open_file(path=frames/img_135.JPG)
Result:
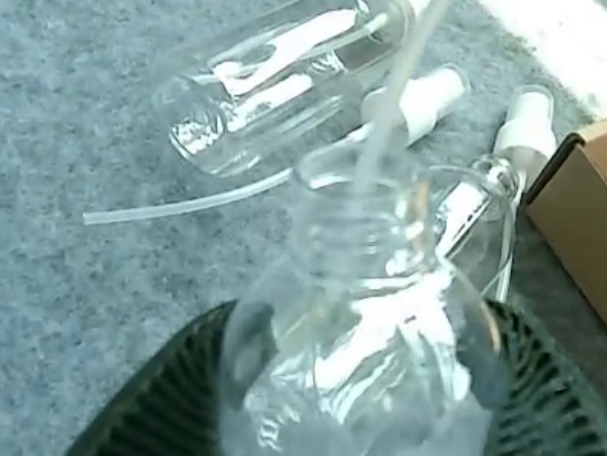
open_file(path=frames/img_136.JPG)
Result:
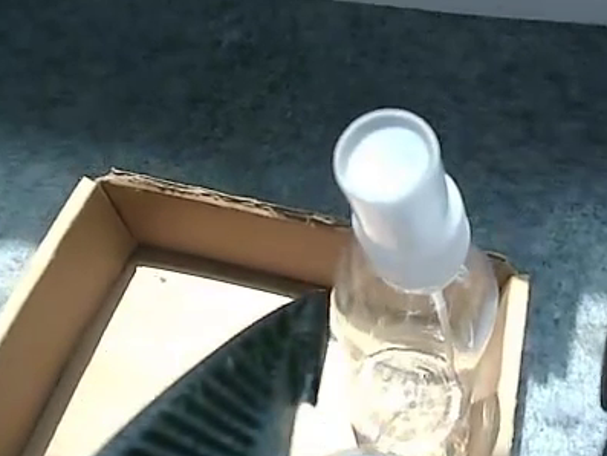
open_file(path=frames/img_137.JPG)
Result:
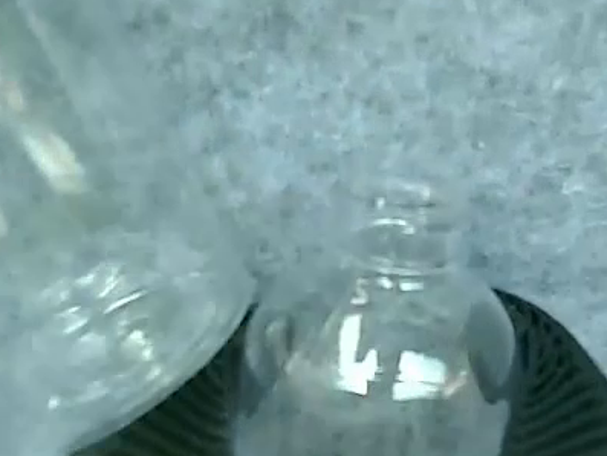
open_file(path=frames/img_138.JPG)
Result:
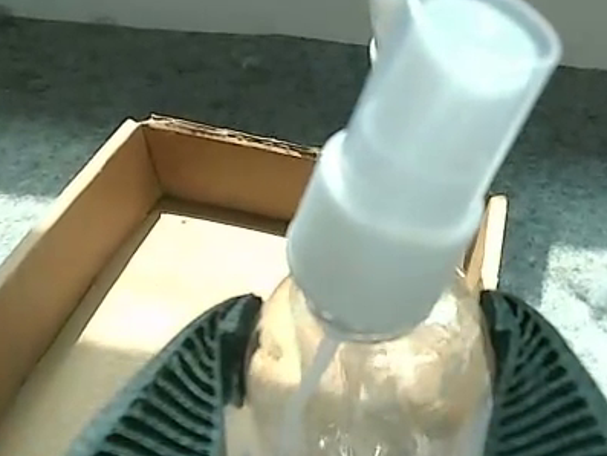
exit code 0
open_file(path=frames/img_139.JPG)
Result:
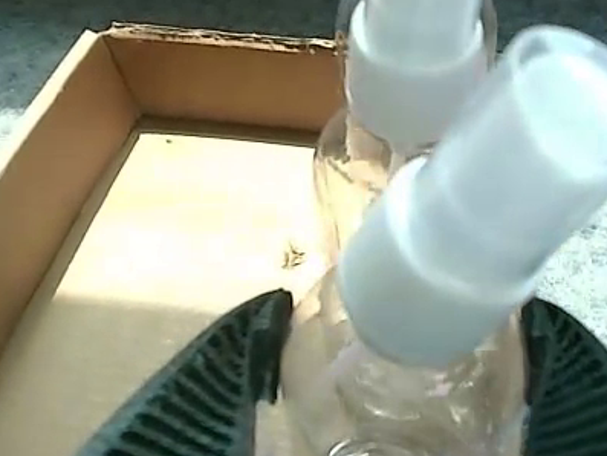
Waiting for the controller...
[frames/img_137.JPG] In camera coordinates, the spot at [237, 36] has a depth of 10 cm.
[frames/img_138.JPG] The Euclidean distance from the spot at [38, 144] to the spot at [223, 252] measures 12 cm.
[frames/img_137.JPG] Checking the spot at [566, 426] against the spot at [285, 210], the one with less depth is the spot at [566, 426].
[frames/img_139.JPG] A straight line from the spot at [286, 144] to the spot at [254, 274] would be 6 cm long.
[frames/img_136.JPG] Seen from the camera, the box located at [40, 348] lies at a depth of 24 cm.
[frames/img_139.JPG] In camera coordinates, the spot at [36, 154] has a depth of 23 cm.
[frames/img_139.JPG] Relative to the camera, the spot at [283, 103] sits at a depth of 26 cm.
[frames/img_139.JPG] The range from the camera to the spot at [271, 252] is 23 cm.
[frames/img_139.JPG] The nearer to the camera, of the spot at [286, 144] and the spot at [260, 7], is the spot at [286, 144].
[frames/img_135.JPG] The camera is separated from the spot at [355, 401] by 10 cm.
